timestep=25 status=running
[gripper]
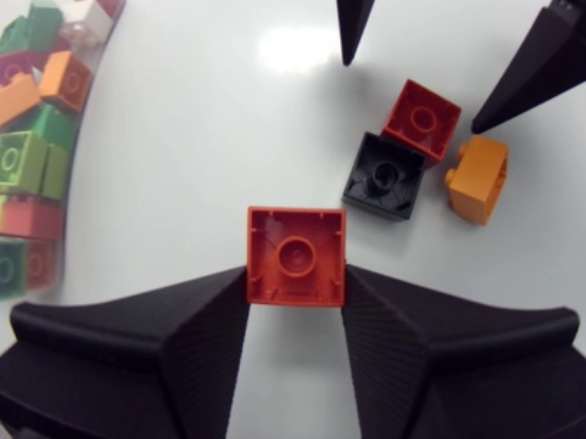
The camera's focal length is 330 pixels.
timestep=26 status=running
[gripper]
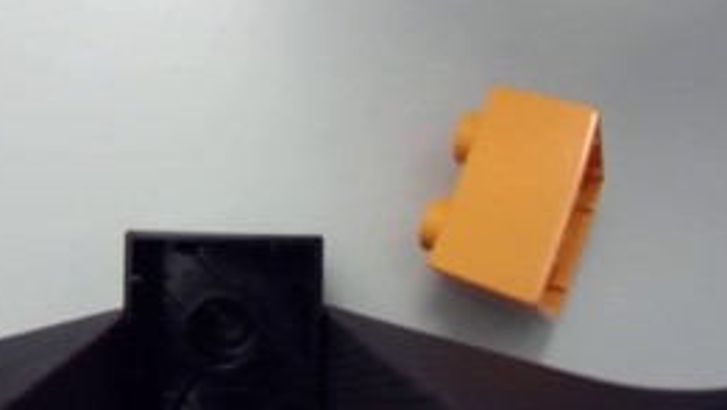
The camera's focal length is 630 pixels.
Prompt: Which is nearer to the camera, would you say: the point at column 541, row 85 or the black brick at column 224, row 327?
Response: black brick at column 224, row 327

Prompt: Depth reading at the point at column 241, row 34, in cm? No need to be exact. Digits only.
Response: 12

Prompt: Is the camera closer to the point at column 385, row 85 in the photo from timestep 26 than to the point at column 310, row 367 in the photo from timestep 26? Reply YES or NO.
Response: NO

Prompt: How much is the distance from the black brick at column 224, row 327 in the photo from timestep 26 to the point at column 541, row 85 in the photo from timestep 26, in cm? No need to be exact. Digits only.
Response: 8

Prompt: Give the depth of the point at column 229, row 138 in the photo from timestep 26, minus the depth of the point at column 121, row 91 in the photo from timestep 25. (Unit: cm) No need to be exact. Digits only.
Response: -6

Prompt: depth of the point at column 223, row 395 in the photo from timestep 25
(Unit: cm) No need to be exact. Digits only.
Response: 8

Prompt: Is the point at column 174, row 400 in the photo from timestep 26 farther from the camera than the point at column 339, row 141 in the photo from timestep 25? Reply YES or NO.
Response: NO

